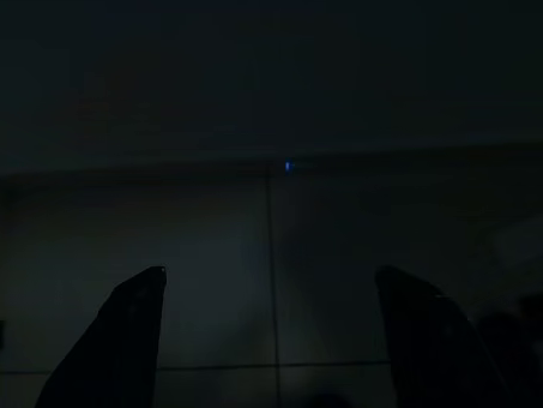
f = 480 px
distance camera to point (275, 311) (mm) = 667
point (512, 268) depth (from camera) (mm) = 687
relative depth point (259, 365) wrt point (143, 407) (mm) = 561
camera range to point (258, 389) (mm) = 643
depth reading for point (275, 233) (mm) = 692
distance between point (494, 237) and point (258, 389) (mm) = 390
